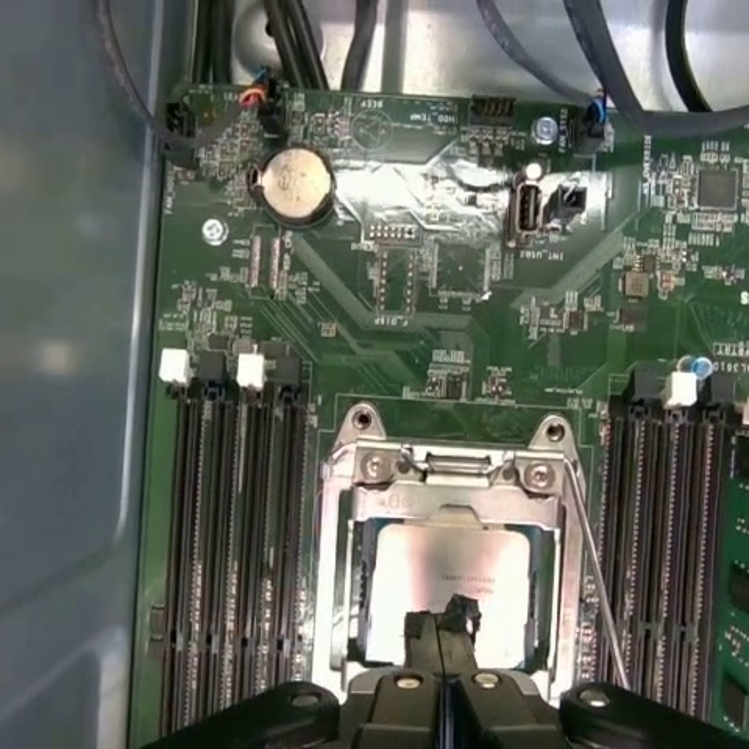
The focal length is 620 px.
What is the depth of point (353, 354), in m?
0.182
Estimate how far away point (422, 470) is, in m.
0.176
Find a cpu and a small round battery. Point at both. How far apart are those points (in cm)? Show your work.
Cpu: at (401, 570), depth ≈ 17.3 cm
Small round battery: at (295, 186), depth ≈ 17.6 cm
Gap across the image ≈ 11.3 cm
Depth gap = 17.6 - 17.3 = 0.3 cm
Distance = sqrt(gap across the image^2 + depth gap^2) = sqrt(11.3^2 + 0.3^2) = 11.3 cm
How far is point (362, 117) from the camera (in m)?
0.182
